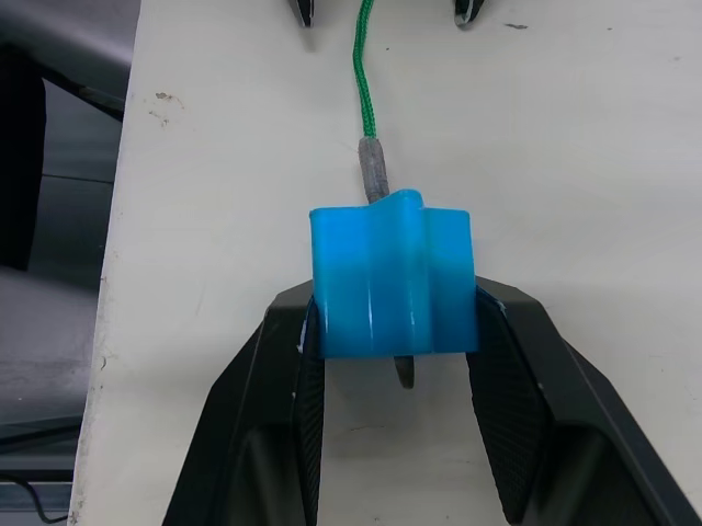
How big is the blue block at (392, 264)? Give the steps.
Physical span ≈ 2.9 cm
Edge pixels: (389, 195), (397, 355)
Span in pixels = √((397 - 389)² + (355 - 195)²) = 160 px
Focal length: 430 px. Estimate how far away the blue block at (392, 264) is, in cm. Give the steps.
Distance = focal length × physical span / span in pixels = 430 × 2.9 / 160 = 7.8 cm
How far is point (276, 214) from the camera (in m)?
0.103
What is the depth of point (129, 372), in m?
0.094
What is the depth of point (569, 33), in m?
0.119
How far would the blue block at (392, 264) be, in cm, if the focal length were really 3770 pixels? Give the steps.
Distance = focal length × physical span / span in pixels = 3770 × 2.9 / 160 = 68.3 cm
